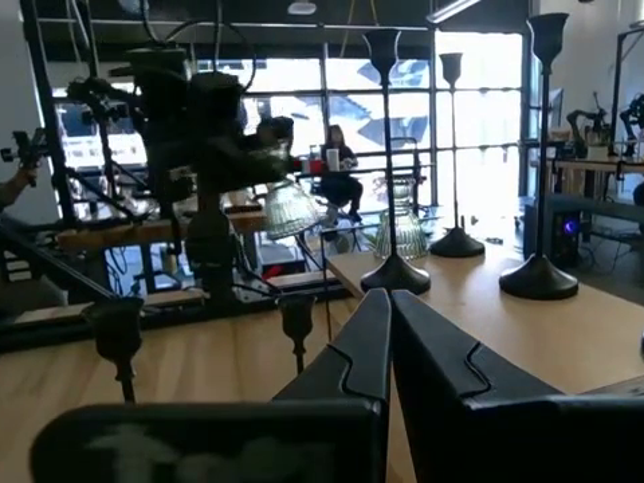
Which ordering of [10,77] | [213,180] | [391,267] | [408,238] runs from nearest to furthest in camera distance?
[391,267] < [213,180] < [408,238] < [10,77]

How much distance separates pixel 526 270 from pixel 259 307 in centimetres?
49.8

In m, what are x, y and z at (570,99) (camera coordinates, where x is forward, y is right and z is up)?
(3.644, 2.191, 1.248)

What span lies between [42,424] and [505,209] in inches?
174.20

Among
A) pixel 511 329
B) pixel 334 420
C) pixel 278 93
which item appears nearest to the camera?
pixel 334 420

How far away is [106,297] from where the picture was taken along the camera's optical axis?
0.710m

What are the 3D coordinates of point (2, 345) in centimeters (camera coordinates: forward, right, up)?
(69.7, -48.3, -15.8)

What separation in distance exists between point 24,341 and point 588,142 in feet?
13.203

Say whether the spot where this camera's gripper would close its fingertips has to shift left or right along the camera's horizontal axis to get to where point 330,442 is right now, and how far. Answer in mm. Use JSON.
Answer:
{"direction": "left", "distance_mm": 19}

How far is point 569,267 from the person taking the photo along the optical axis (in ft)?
10.914

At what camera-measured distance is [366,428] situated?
0.110 ft

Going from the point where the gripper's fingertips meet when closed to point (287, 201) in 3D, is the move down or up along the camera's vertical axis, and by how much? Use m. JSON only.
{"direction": "up", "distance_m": 0.058}

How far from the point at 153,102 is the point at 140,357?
0.361 meters

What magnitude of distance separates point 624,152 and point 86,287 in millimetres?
3914

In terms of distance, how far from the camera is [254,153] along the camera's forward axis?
456 millimetres

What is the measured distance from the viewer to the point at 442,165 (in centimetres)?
432.1

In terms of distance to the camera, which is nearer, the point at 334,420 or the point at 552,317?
the point at 334,420

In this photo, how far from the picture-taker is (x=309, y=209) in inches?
17.47

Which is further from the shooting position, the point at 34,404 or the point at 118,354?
the point at 34,404

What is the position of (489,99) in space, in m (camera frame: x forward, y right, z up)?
(4.180, 1.657, 1.403)

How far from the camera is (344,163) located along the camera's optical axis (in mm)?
4233

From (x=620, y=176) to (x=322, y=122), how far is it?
2545 mm

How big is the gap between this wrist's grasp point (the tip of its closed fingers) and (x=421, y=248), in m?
0.427

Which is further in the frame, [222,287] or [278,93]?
[278,93]

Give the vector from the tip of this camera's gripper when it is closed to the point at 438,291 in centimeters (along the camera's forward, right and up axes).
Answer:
(30.1, 9.2, -3.0)

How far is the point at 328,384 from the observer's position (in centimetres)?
6.2

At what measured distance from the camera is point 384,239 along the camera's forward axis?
52.9 centimetres
